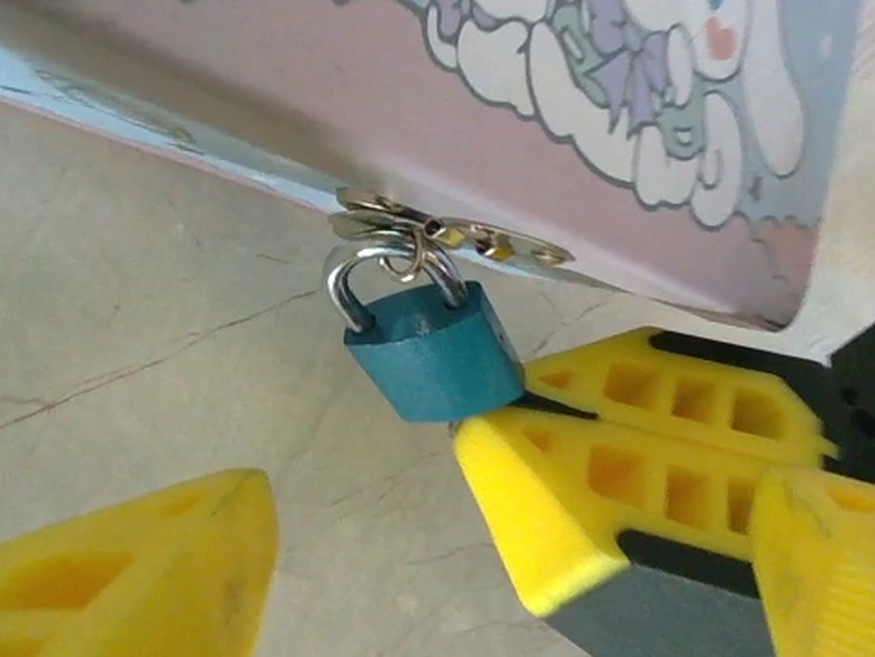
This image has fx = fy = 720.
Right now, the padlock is 3.1cm from the gripper tips.
